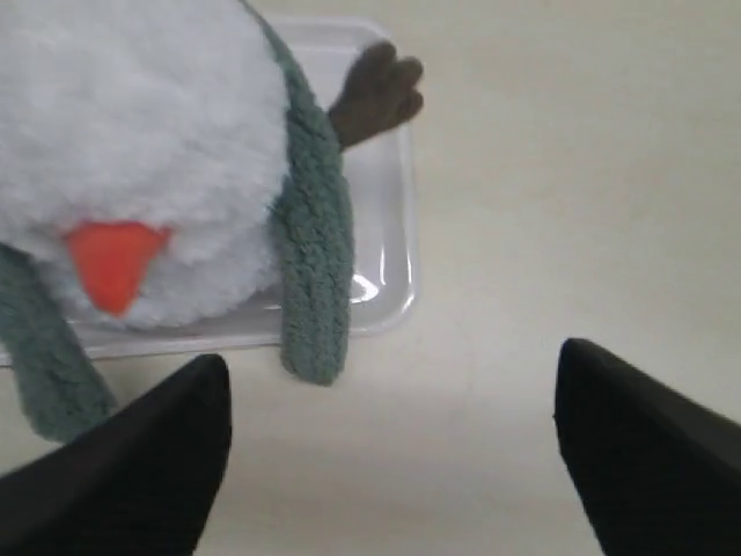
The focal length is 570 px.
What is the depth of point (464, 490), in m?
0.32
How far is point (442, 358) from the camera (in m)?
0.33
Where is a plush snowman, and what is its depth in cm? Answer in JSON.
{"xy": [174, 188], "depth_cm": 16.9}
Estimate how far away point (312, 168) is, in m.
0.21
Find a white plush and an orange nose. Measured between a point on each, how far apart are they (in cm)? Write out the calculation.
White plush: pixel (142, 107), depth ≈ 15.8 cm
Orange nose: pixel (111, 255), depth ≈ 16.4 cm
Gap across the image ≈ 4.2 cm
Depth gap = 16.4 − 15.8 = 0.6 cm
Total distance = √(gap across the image² + depth gap²) = √(4.2² + 0.6²) = 4.2 cm
